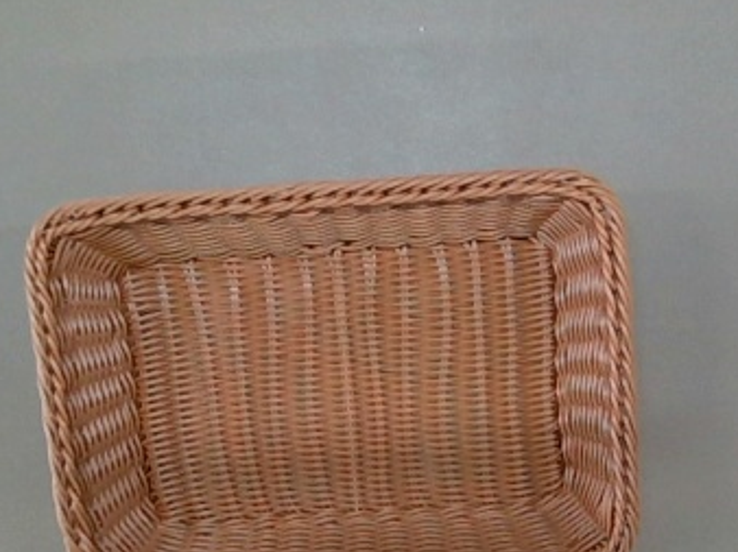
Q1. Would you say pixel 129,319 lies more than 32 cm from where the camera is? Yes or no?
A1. yes

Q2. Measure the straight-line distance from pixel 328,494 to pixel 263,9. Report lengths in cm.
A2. about 30.8 cm

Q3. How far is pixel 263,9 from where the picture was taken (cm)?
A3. about 54.7 cm

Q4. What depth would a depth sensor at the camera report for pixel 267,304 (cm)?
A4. about 54.6 cm

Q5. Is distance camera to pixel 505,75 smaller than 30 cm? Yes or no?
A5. no

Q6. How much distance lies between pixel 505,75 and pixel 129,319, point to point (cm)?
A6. about 28.3 cm

